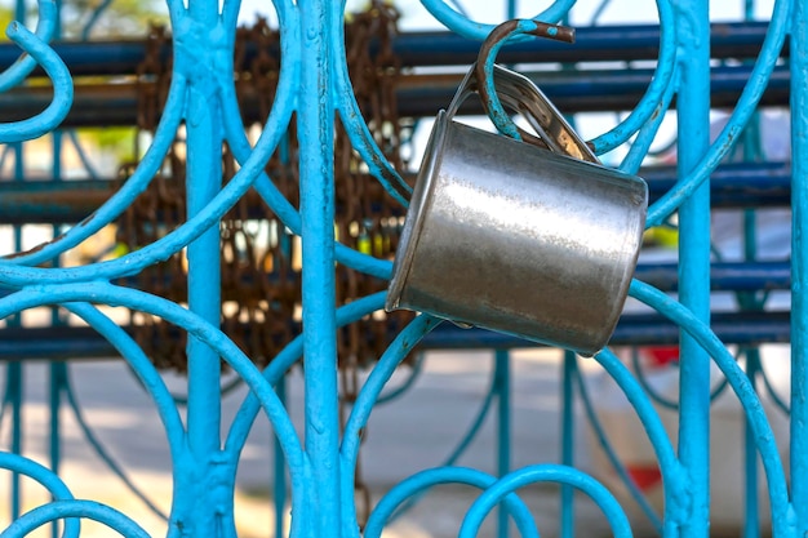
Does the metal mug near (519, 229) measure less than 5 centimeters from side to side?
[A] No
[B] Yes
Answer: [A] No
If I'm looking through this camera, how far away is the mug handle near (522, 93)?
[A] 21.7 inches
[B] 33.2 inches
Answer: [A] 21.7 inches
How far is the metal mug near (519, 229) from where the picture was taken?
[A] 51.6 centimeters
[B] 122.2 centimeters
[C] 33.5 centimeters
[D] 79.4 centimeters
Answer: [A] 51.6 centimeters
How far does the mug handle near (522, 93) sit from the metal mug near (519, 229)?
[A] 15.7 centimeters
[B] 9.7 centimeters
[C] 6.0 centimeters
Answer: [C] 6.0 centimeters
